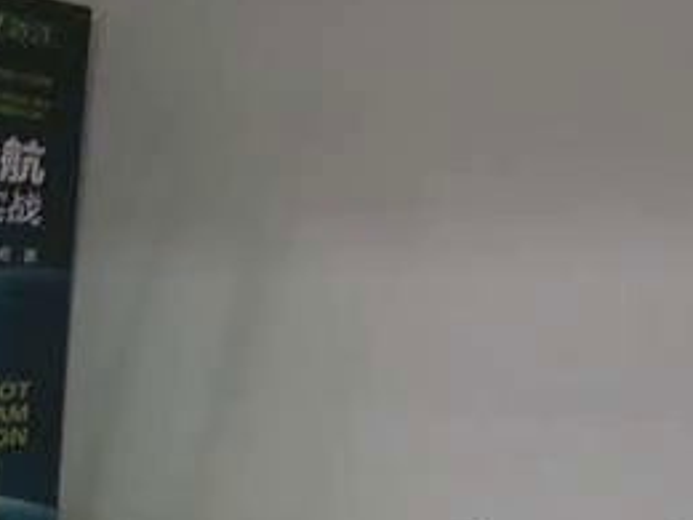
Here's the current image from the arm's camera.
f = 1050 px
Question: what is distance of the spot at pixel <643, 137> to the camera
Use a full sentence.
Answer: The distance between the lens and the spot at pixel <643, 137> is 0.312 meters.

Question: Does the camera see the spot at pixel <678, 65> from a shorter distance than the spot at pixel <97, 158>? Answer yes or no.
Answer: yes

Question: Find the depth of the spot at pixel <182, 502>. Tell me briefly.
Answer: The depth of the spot at pixel <182, 502> is 0.416 meters.

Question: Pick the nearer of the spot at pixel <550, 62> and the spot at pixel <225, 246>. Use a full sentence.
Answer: Weighing the spot at pixel <550, 62> against the spot at pixel <225, 246> for camera distance, the nearer is the spot at pixel <550, 62>.

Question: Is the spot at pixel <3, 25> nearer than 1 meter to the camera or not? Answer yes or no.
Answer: yes

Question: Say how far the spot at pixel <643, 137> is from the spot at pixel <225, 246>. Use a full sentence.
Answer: The straight-line distance between the spot at pixel <643, 137> and the spot at pixel <225, 246> is 0.169 meters.

